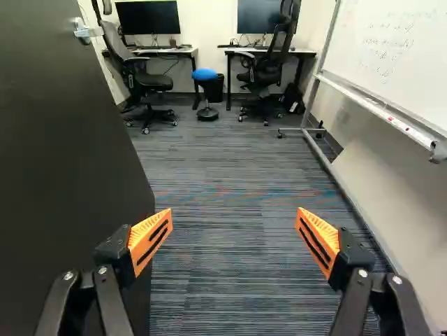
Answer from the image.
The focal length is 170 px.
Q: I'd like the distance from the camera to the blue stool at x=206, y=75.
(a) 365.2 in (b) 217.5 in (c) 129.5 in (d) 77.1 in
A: d
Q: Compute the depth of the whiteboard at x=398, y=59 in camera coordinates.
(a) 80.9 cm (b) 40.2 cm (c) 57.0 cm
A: a
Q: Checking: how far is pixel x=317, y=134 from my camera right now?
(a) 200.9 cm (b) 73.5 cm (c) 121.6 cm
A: a
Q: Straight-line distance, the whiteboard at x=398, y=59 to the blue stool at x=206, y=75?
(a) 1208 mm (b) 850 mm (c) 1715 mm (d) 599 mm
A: c
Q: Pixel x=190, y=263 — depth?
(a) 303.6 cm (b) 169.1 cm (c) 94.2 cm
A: c
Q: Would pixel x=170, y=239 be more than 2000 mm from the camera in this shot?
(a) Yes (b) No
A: b
